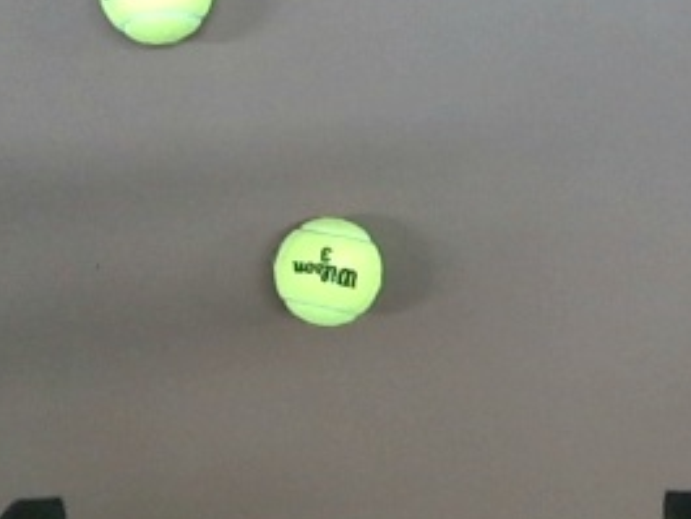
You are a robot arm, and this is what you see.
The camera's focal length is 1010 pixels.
camera range to the point at (6, 314)	72 centimeters
camera range to the point at (288, 178)	67 centimeters
camera range to the point at (460, 389)	70 centimeters
camera range to the point at (439, 408)	71 centimeters
